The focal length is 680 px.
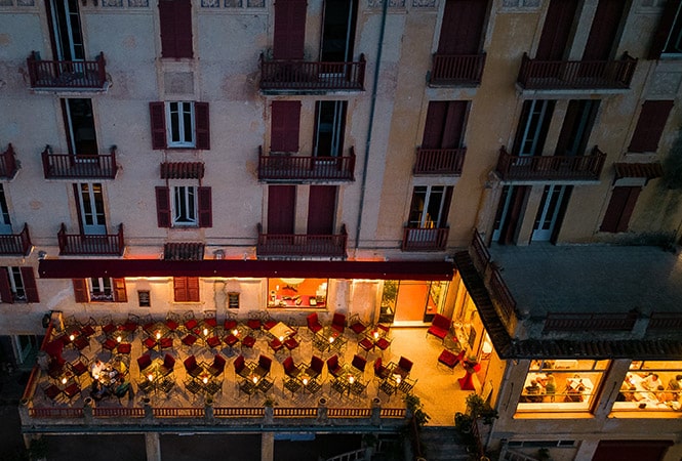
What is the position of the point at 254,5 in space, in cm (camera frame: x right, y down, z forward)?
(-340, -889, 2695)

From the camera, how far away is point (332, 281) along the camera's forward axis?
35.0 metres

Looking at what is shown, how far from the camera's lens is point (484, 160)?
31250 millimetres

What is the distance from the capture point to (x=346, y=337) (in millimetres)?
35812

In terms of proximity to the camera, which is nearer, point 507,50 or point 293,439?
point 507,50

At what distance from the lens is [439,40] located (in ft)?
92.6

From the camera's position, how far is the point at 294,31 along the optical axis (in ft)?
90.5

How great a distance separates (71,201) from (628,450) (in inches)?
1127

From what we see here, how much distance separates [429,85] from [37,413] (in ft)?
73.6

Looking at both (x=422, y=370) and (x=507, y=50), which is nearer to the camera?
(x=507, y=50)

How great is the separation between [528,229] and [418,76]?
9716 mm

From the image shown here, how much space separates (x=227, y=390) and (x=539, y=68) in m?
20.4

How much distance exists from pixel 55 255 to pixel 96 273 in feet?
7.93

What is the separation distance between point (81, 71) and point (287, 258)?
12118 millimetres

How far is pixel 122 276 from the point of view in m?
32.1

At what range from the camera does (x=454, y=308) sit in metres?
36.8

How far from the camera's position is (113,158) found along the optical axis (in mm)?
29453

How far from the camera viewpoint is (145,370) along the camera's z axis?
3303 cm

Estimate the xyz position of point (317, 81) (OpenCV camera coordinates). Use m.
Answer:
(-0.97, -6.17, 28.19)

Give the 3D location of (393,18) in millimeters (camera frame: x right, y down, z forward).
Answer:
(2110, -8542, 27516)
